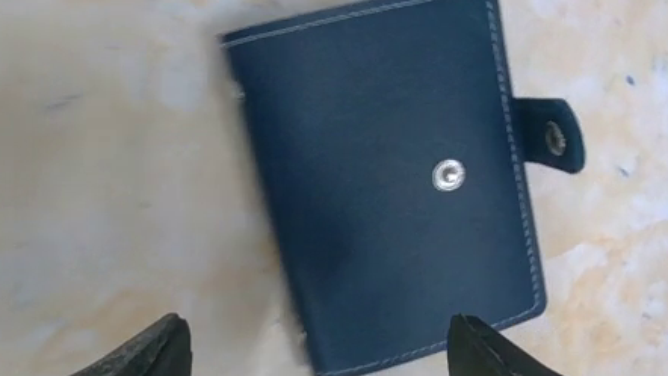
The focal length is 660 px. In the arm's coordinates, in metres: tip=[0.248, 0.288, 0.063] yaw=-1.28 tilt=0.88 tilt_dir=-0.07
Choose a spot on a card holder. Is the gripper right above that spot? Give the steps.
Card holder: at (395, 135)
Where the gripper would land: (257, 293)
Gap right in the image ≈ 0.032 m
Gap up in the image ≈ 0.047 m
Image right, in the arm's axes = (cos(yaw), sin(yaw)) = (cos(-1.28), sin(-1.28)) = (0.287, -0.958)
Image up, in the arm's axes = (-sin(yaw), cos(yaw)) = (0.958, 0.287)
Move = gap right × image right + gap up × image up = 0.032 × (0.287, -0.958) + 0.047 × (0.958, 0.287) = (0.054, -0.017) m
New position = tip + move = (0.248, 0.288) + (0.054, -0.017) = (0.302, 0.271) m
Distance to move = √(0.054² + (-0.017)²) = 0.057 m
Lined up (within 0.02 m)? 0.057 ≥ 0.02, so no
